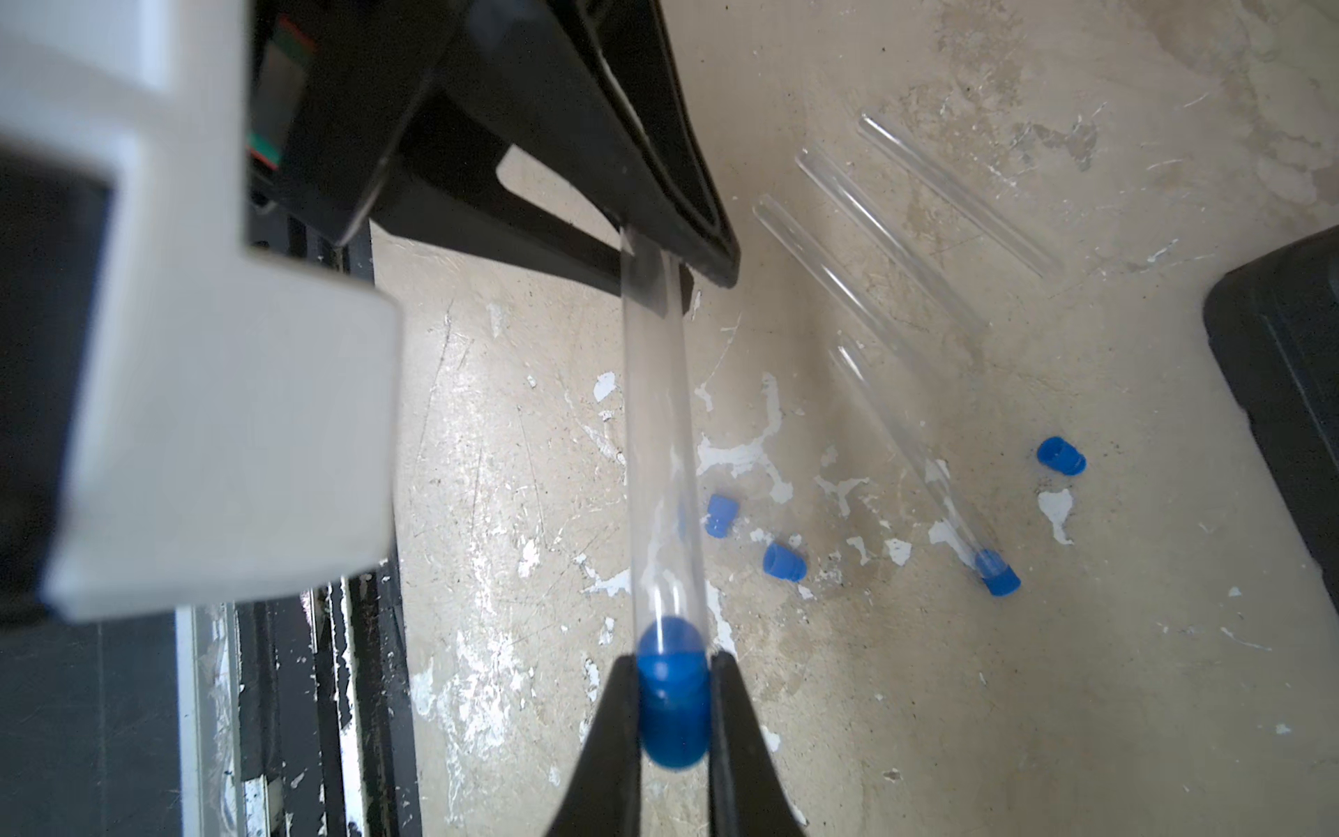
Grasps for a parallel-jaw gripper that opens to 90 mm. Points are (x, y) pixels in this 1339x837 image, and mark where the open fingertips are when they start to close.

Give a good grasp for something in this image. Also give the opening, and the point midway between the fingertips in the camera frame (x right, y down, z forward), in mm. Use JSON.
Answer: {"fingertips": [[1041, 488], [1072, 434]], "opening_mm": 37, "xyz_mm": [230, 24, 275]}

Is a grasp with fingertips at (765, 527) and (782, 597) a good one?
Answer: Yes

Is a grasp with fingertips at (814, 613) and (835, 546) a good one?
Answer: No

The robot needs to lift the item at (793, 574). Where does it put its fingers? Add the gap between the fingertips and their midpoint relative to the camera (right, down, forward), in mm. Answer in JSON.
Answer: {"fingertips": [[772, 596], [793, 529]], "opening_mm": 37, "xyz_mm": [66, 76, 264]}

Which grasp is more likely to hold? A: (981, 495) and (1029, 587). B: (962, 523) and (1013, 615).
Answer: B

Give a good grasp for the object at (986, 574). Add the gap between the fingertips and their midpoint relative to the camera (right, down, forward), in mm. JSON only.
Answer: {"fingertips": [[961, 589], [1011, 550]], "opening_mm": 36, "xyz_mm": [182, 81, 266]}

